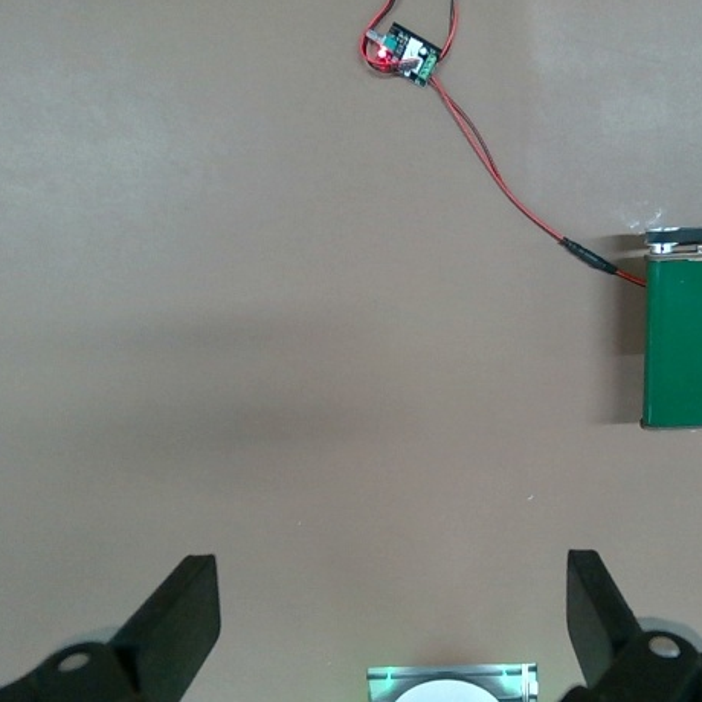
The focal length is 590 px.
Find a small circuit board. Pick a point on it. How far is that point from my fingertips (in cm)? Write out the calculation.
Where the fingertips would meet: pixel (396, 565), depth ≈ 16.4 cm
Small circuit board: pixel (417, 57), depth ≈ 51.5 cm
Ahead = object depth - fingertip depth = 51.5 - 16.4 = 35.1 cm
Right of the fingertips ≈ -0.4 cm
Down from the fingertips ≈ -31.2 cm
Distance = sqrt(ahead^2 + right^2 + down^2) = sqrt(35.1^2 + (-0.4)^2 + (-31.2)^2) = 47.0 cm
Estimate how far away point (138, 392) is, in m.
0.604
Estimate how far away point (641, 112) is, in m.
0.532
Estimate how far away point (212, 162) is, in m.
0.549
